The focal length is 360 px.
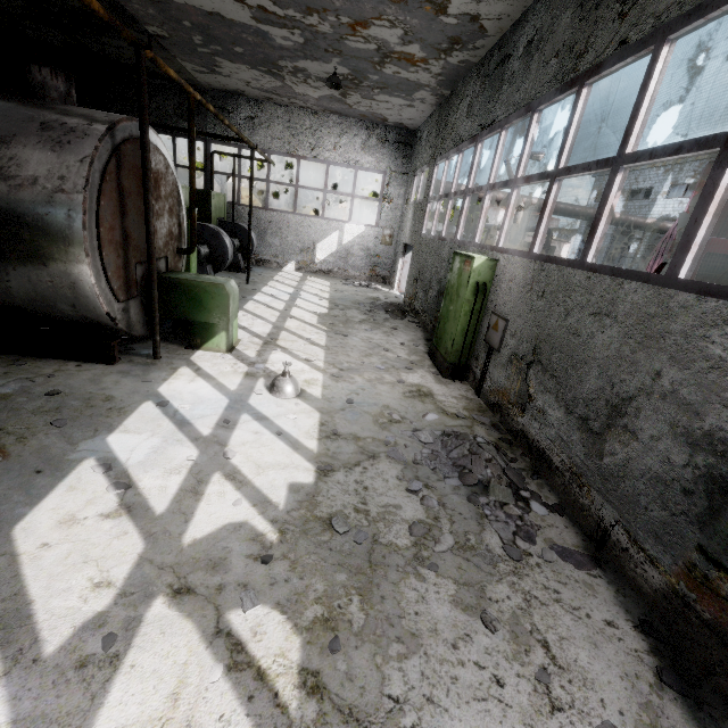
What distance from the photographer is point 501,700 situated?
93.7 inches

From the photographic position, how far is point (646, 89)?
3904 mm

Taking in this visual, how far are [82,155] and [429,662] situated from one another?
22.3ft

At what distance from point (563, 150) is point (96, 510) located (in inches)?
281

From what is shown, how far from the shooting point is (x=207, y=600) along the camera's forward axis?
8.82 ft

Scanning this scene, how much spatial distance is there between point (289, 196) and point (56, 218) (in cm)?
1748

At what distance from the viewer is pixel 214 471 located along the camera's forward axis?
3.96 meters

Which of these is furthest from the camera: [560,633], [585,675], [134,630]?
[560,633]

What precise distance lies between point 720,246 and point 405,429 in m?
8.67

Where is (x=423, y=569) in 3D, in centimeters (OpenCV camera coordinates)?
(53, 181, 321)

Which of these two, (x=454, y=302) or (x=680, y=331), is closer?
(x=680, y=331)

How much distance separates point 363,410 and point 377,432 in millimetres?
654

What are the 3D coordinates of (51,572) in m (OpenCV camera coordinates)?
(-2.32, 1.55, 2.70)

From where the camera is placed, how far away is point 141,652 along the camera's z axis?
91.5 inches

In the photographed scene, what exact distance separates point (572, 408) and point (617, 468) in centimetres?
89

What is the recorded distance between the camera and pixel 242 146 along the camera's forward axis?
52.9ft

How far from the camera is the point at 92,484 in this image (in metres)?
3.54

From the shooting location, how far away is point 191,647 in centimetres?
239

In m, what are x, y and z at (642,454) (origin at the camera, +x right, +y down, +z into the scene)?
(2.61, 0.85, 3.42)

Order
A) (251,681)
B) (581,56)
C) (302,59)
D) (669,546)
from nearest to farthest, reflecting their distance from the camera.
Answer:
(251,681), (669,546), (581,56), (302,59)

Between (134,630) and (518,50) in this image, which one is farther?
(518,50)

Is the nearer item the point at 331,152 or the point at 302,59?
the point at 302,59

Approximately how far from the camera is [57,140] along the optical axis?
191 inches
